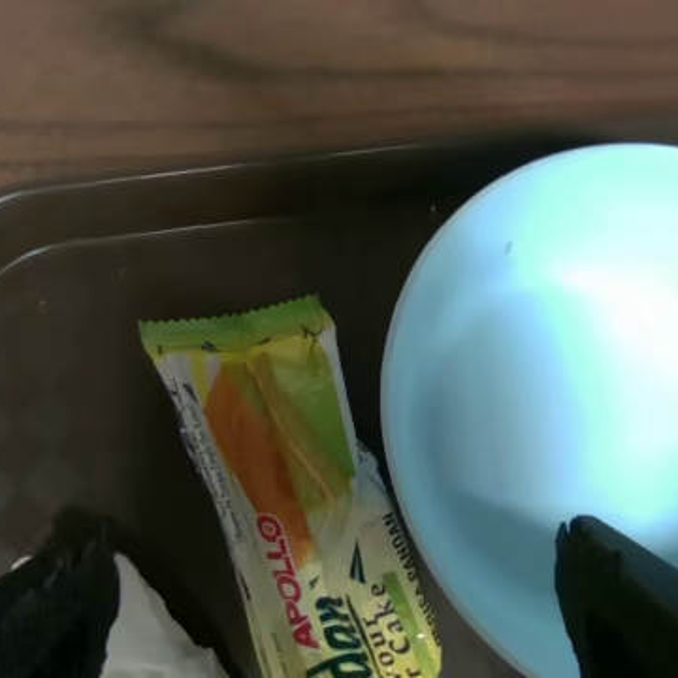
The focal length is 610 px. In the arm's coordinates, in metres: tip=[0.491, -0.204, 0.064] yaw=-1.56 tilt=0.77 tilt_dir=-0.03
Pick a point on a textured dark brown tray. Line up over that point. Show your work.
Textured dark brown tray: pixel (14, 420)
Going straight down, the gripper lands at: (313, 551)
Offset right in the picture ≈ -0.081 m
Offset up in the picture ≈ 0.032 m
Picture right, in the arm's axes = (cos(yaw), sin(yaw)) = (cos(-1.56), sin(-1.56)) = (0.011, -1.000)
Picture up, in the arm's axes = (-sin(yaw), cos(yaw)) = (1.000, 0.011)
Move = offset right × picture right + offset up × picture up = -0.081 × (0.011, -1.000) + 0.032 × (1.000, 0.011) = (0.031, 0.081) m
Target = tip + move = (0.491, -0.204) + (0.031, 0.081) = (0.522, -0.123) m
Distance to move = √(0.031² + 0.081²) = 0.087 m
Already lined up (within 0.02 m)? 0.087 ≥ 0.02, so no
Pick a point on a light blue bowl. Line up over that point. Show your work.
Light blue bowl: pixel (654, 373)
Going straight down, the gripper lands at: (313, 551)
Offset right in the picture ≈ 0.095 m
Offset up in the picture ≈ 0.047 m
Picture right, in the arm's axes = (cos(yaw), sin(yaw)) = (cos(-1.56), sin(-1.56)) = (0.011, -1.000)
Picture up, in the arm's axes = (-sin(yaw), cos(yaw)) = (1.000, 0.011)
Move = offset right × picture right + offset up × picture up = 0.095 × (0.011, -1.000) + 0.047 × (1.000, 0.011) = (0.048, -0.094) m
Target = tip + move = (0.491, -0.204) + (0.048, -0.094) = (0.539, -0.298) m
Distance to move = √(0.048² + (-0.094)²) = 0.106 m
Already lined up (within 0.02 m)? 0.106 ≥ 0.02, so no
